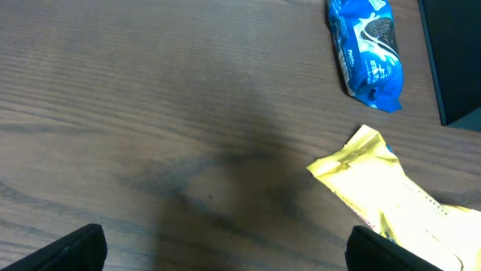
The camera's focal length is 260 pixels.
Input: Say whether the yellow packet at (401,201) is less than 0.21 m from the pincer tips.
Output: yes
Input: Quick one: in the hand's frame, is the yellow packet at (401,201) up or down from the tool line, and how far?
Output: 0.037 m down
